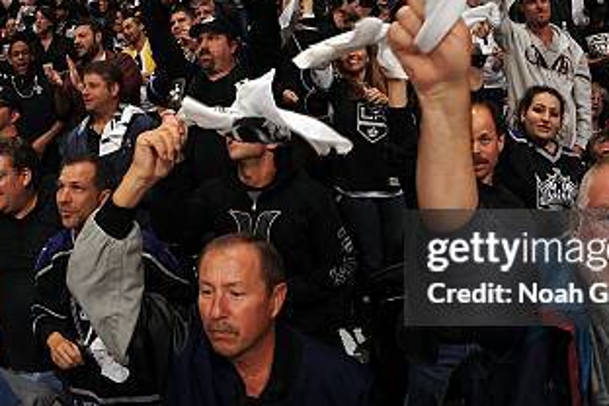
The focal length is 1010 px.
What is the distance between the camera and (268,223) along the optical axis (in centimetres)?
359

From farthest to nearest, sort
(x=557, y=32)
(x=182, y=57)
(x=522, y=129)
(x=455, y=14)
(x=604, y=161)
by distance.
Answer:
(x=182, y=57)
(x=557, y=32)
(x=522, y=129)
(x=604, y=161)
(x=455, y=14)

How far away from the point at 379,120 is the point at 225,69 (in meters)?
0.97

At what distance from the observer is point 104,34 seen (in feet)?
28.9

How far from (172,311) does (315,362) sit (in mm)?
451

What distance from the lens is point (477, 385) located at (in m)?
2.19

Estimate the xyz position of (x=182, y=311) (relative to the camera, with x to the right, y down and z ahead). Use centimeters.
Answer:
(-35, 31, 291)

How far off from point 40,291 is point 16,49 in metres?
3.91

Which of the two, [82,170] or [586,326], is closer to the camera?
[586,326]

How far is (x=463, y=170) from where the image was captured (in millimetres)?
2054

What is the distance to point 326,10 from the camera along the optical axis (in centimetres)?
788

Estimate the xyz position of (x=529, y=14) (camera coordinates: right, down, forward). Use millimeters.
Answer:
(1219, -1018, 5419)

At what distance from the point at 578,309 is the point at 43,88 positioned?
15.9 feet

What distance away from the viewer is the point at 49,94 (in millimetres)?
6188

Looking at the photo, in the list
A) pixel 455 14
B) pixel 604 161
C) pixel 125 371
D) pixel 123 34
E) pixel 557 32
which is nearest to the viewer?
pixel 455 14

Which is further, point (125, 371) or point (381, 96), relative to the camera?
point (381, 96)

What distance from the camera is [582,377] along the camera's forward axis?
6.78ft

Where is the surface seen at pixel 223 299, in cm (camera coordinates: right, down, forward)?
(-19, 23, 243)

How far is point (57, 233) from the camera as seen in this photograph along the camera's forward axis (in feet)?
12.6

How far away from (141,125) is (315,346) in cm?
227

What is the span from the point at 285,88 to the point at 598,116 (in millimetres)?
1928

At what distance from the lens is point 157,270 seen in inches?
128
